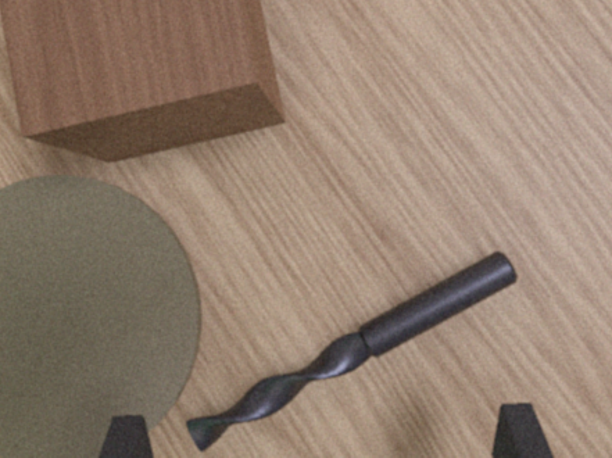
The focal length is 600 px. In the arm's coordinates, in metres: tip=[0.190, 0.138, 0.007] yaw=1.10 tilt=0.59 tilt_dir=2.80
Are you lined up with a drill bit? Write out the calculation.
Drill bit: pixel (364, 344)
Where the gripper would land: (334, 388)
Error right in the image ≈ 0.009 m
Error up in the image ≈ 0.013 m
Image right, in the arm's axes = (cos(yaw), sin(yaw)) = (cos(1.10), sin(1.10)) = (0.454, 0.891)
Image up, in the arm's axes = (-sin(yaw), cos(yaw)) = (-0.891, 0.454)
Move = error right × image right + error up × image up = 0.009 × (0.454, 0.891) + 0.013 × (-0.891, 0.454) = (-0.007, 0.014) m
Target = tip + move = (0.190, 0.138) + (-0.007, 0.014) = (0.183, 0.152) m
Distance to move = √((-0.007)² + 0.014²) = 0.016 m
Lined up (within 0.02 m)? 0.016 < 0.02, so yes
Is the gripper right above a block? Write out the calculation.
Block: pixel (136, 52)
Where the gripper would land: (334, 388)
Error right in the image ≈ -0.039 m
Error up in the image ≈ 0.086 m
Image right, in the arm's axes = (cos(yaw), sin(yaw)) = (cos(1.10), sin(1.10)) = (0.454, 0.891)
Image up, in the arm's axes = (-sin(yaw), cos(yaw)) = (-0.891, 0.454)
Move = error right × image right + error up × image up = -0.039 × (0.454, 0.891) + 0.086 × (-0.891, 0.454) = (-0.094, 0.004) m
Target = tip + move = (0.190, 0.138) + (-0.094, 0.004) = (0.096, 0.142) m
Distance to move = √((-0.094)² + 0.004²) = 0.094 m
Lined up (within 0.02 m)? 0.094 ≥ 0.02, so no
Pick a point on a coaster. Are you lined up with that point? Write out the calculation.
Coaster: pixel (58, 317)
Where the gripper would land: (334, 388)
Error right in the image ≈ -0.080 m
Error up in the image ≈ 0.022 m
Image right, in the arm's axes = (cos(yaw), sin(yaw)) = (cos(1.10), sin(1.10)) = (0.454, 0.891)
Image up, in the arm's axes = (-sin(yaw), cos(yaw)) = (-0.891, 0.454)
Move = error right × image right + error up × image up = -0.080 × (0.454, 0.891) + 0.022 × (-0.891, 0.454) = (-0.056, -0.061) m
Target = tip + move = (0.190, 0.138) + (-0.056, -0.061) = (0.134, 0.077) m
Distance to move = √((-0.056)² + (-0.061)²) = 0.083 m
Lined up (within 0.02 m)? 0.083 ≥ 0.02, so no
